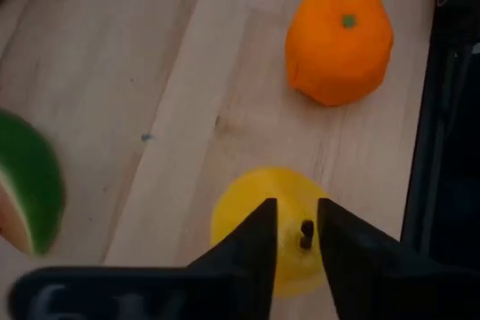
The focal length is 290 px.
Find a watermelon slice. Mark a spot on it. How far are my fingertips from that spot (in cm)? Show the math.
Where the fingertips would meet: pixel (300, 212), depth ~ 11.0 cm
Watermelon slice: pixel (26, 186), depth ~ 18.3 cm
Ahead = object depth - fingertip depth = 18.3 - 11.0 = 7.3 cm
Right of the fingertips ~ -16.9 cm
Down from the fingertips ~ -0.4 cm
Total distance = sqrt(ahead**2 + right**2 + down**2) = sqrt(7.3**2 + (-16.9)**2 + (-0.4)**2) = 18.4 cm
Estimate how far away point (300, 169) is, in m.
0.218
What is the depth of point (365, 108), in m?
0.229
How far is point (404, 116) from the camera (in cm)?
22.8
